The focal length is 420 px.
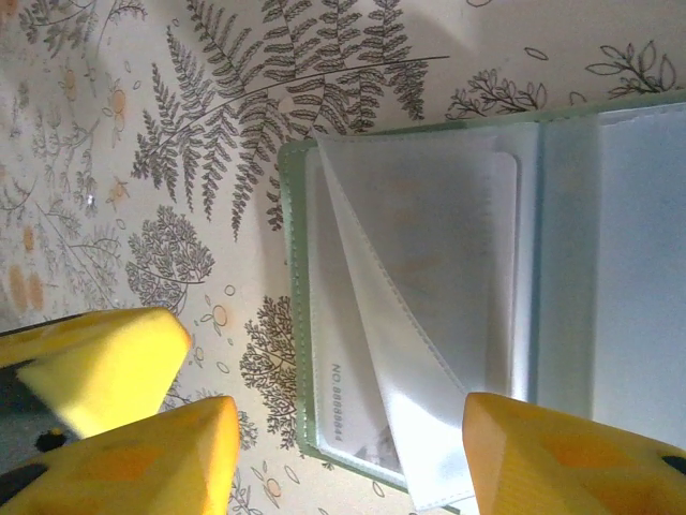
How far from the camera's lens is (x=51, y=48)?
0.803ft

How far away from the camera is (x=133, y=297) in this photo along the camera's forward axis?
0.716 ft

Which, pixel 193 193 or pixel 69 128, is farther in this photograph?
pixel 69 128

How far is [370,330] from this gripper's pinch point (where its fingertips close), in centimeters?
2.4

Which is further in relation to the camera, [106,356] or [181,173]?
[181,173]

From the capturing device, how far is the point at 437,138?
0.095 m

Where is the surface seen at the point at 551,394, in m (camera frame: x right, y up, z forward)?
(0.045, -0.030, 0.090)

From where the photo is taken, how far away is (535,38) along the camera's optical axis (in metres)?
0.093

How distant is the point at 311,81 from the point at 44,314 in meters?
0.287

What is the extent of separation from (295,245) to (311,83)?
5.1cm

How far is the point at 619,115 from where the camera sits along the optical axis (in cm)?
8.1

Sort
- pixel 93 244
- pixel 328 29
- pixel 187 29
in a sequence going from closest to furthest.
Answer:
pixel 328 29 < pixel 187 29 < pixel 93 244

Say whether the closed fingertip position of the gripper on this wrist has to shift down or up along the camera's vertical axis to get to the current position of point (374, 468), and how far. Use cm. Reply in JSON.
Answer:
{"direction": "down", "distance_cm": 2.8}

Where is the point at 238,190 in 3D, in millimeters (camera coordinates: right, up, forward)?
(-41, 25, 159)

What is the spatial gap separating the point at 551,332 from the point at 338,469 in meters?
0.092

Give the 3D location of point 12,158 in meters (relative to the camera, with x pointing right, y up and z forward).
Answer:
(-0.247, 0.073, 0.306)

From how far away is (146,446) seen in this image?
2.76 inches

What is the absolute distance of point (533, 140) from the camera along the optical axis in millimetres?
87

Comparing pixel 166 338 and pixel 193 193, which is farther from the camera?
pixel 193 193

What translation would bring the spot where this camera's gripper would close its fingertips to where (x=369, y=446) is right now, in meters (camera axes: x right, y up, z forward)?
(0.006, -0.020, 0.029)

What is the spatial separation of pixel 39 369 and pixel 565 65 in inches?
5.31

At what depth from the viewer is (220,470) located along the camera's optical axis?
82 millimetres

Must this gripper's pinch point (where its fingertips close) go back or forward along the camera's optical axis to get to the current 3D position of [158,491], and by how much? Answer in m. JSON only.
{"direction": "back", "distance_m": 0.036}

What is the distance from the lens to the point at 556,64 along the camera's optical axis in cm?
9.1

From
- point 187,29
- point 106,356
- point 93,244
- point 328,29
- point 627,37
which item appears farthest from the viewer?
point 93,244

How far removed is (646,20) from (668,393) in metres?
0.072

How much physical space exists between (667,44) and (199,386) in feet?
0.644
